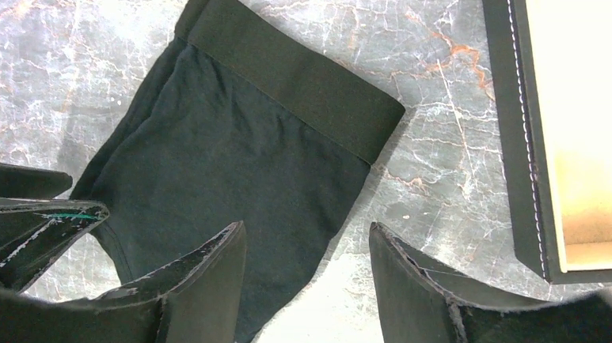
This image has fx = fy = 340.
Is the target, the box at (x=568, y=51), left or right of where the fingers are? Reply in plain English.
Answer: To center on the box at (x=568, y=51), the arm must translate right.
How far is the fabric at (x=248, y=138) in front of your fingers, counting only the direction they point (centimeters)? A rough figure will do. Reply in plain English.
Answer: The approach depth from the fingertips to the fabric at (x=248, y=138) is about 10 cm.
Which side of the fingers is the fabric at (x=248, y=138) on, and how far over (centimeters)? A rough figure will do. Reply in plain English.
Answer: Measured left/right from the fingertips, the fabric at (x=248, y=138) sits 4 cm left.
